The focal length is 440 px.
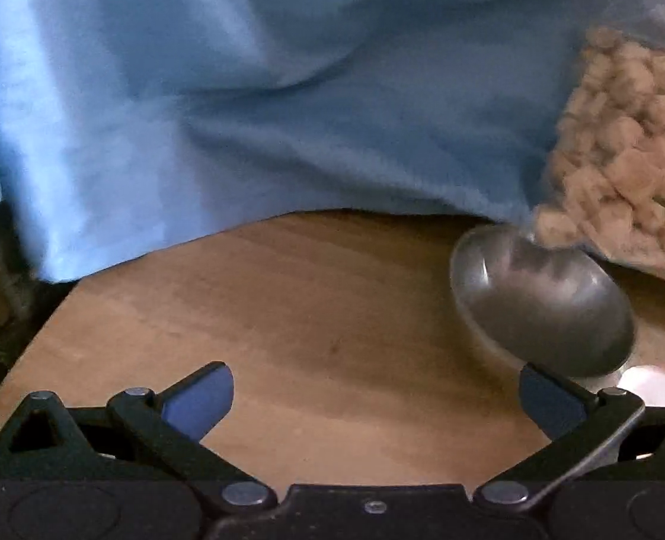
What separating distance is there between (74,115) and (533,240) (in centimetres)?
26.2

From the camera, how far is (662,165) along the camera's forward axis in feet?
0.610

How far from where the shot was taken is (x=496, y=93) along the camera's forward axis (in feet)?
0.932

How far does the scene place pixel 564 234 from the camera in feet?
0.717

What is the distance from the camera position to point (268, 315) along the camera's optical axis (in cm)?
26.4

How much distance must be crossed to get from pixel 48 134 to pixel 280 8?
0.498ft

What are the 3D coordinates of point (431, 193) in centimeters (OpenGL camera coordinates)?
(6.1, 4.8, -26.9)

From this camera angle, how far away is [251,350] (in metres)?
0.245

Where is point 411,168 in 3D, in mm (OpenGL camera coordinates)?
(50, 65, -275)

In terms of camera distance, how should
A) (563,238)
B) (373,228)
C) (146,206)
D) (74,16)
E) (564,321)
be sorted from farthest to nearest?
1. (373,228)
2. (146,206)
3. (564,321)
4. (563,238)
5. (74,16)

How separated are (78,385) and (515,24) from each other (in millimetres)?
359

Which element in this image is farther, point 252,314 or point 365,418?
point 252,314

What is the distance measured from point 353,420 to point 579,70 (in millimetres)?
259

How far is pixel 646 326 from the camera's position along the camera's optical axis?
29.3 cm

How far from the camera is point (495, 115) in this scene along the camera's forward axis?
0.949ft

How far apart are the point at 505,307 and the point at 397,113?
0.153 m

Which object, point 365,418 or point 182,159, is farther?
point 182,159

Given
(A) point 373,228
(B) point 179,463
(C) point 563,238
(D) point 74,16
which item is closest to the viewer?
(B) point 179,463

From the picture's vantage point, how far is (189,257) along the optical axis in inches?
11.37

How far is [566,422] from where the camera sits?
102mm

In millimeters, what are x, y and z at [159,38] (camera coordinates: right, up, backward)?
(-101, 129, -214)

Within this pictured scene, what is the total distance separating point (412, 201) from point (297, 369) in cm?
13.0

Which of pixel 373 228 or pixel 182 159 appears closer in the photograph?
pixel 182 159
